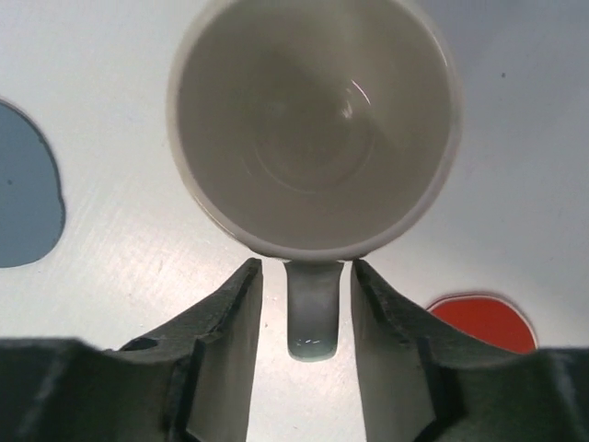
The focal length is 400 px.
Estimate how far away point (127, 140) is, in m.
0.192
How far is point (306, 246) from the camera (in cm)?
11.3
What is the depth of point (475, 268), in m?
0.203
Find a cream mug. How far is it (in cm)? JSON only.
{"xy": [315, 92], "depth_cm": 17.3}
